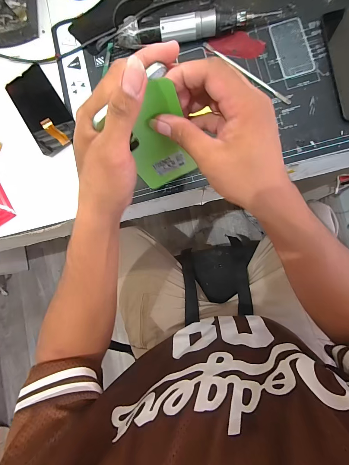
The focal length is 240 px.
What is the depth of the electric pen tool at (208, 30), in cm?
35.9
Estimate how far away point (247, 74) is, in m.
0.356
